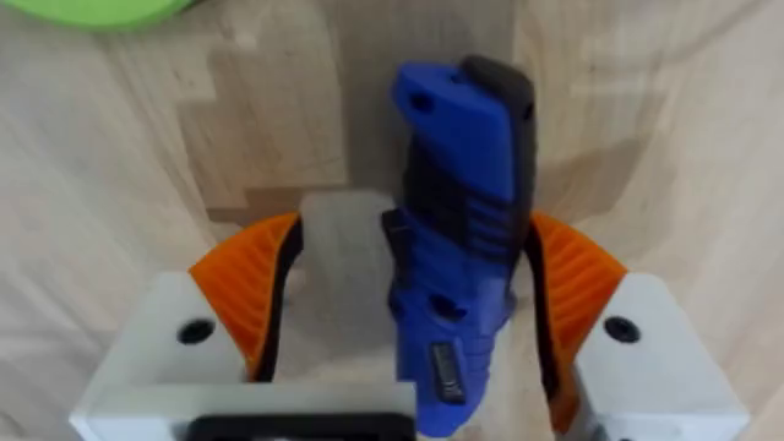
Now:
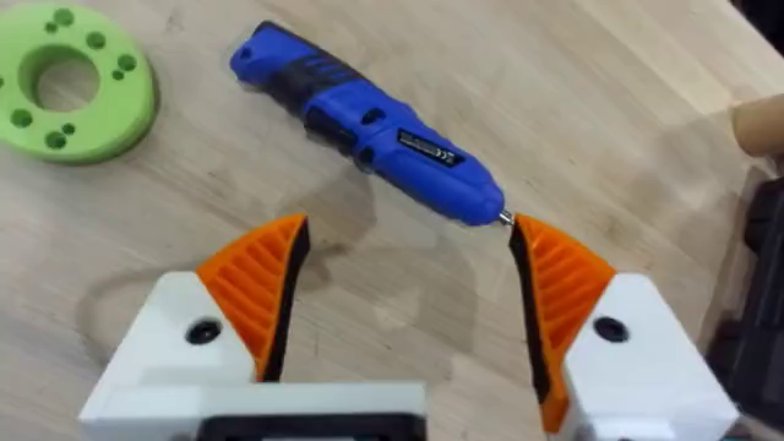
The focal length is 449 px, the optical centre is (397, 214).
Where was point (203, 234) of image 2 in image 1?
[149, 185]
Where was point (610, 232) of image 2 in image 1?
hidden
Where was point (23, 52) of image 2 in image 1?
out of view
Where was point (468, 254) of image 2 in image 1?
hidden
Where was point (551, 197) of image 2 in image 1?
hidden
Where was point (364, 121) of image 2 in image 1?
moved
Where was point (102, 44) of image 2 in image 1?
out of view
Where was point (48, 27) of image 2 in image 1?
out of view
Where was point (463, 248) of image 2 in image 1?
hidden
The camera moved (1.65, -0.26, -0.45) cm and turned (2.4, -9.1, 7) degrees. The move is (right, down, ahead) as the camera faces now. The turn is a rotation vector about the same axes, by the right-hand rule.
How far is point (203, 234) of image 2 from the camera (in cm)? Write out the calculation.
Match in image 1: (149, 185)
Lens distortion: small
With the camera's turn undone = (149, 185) rotated by (-2.4, 9.1, -7) degrees = (235, 229)
Parallax in x = 235 - 203 = 32 px
Pixels from centre = 235 - 397 = -162 px
Depth = (focal length × move right - pixels from centre × move ahead) / parallax = (449 × 1.65 - (-162) × (-0.45)) / 32 = (740.85 - 72.9) / 32 = 667.95 / 32 = 20.9 cm
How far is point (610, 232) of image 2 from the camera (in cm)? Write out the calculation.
Match in image 1: hidden, so can't triangulate
Estimated depth ≈ 21.9 cm
